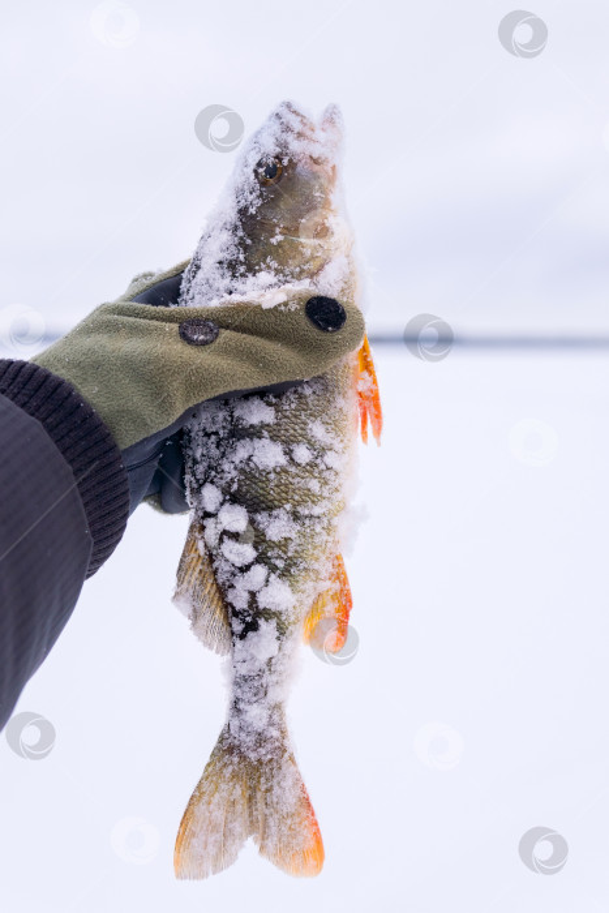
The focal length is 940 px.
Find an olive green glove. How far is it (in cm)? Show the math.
Location: (191, 360)
Endpoints: (37, 363), (363, 318)
Size in pixels = √((363 − 37)² + (363 − 318)²) = 329 px
Real size ≈ 13.5 cm
Depth = focal length × real size ÷ size in pixels = 940 × 13.5 ÷ 329 = 38.6 cm
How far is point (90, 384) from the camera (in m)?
0.36
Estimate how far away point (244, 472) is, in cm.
40.9
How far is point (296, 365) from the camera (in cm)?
39.7
